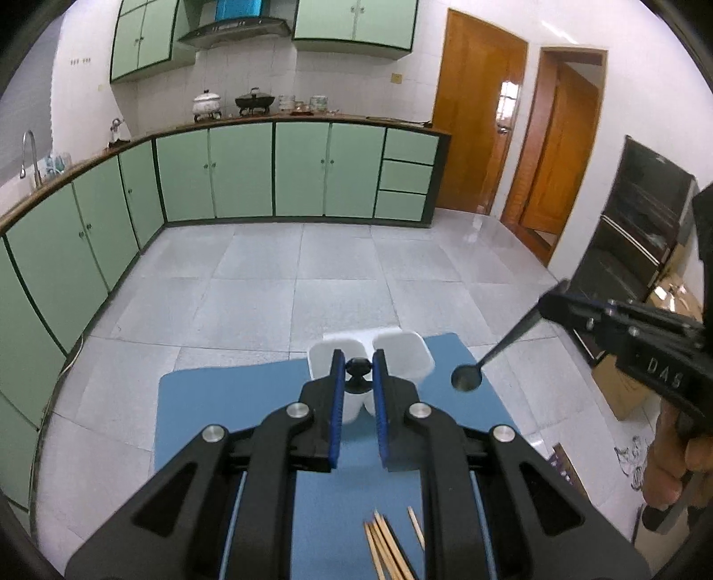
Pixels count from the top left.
Which of the bins @ (403, 353) and the spot at (514, 82) is at the greater distance from the camera? Answer None if you can't see it.
It would be the spot at (514, 82).
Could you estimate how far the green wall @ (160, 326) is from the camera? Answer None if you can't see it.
None
Which is farther away in this picture, the spot at (501, 247) or the spot at (196, 293)?
The spot at (501, 247) lies farther out.
Estimate the distance that separates the spot at (415, 291) and the spot at (258, 153).
Best guess: 4.4 ft.
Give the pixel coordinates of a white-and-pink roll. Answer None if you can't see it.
None
